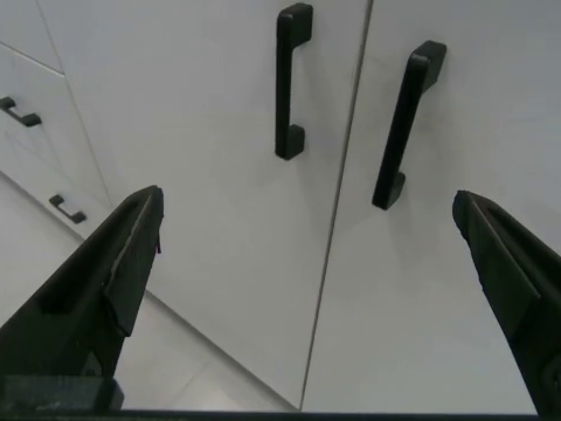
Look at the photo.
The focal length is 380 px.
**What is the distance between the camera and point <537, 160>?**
19.5 cm.

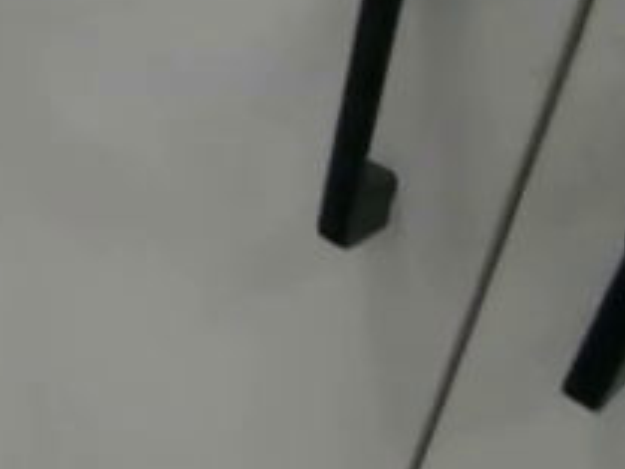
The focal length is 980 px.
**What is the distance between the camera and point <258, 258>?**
32.6 cm.

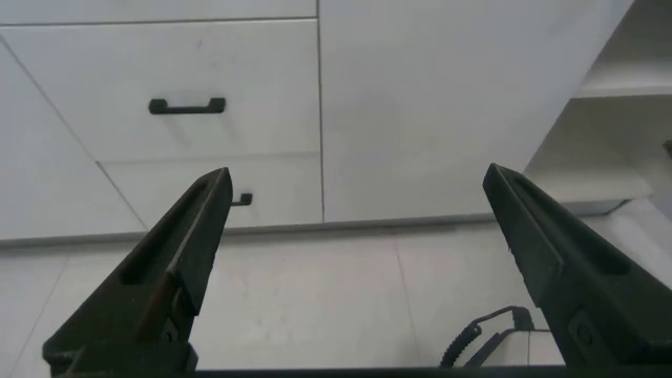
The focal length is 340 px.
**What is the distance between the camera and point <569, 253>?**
8.6 cm.

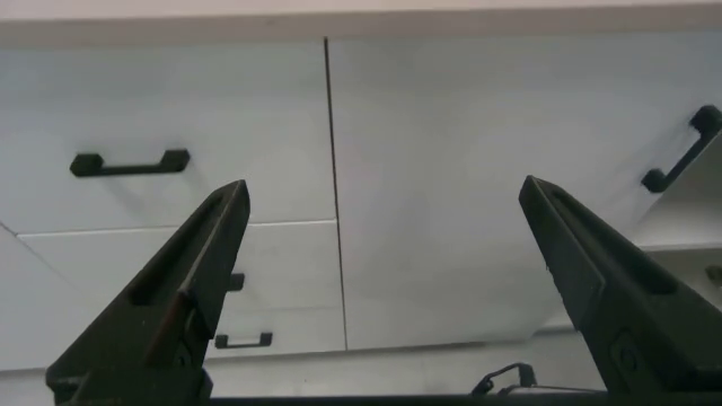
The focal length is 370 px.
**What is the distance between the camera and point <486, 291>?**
56.7 cm.

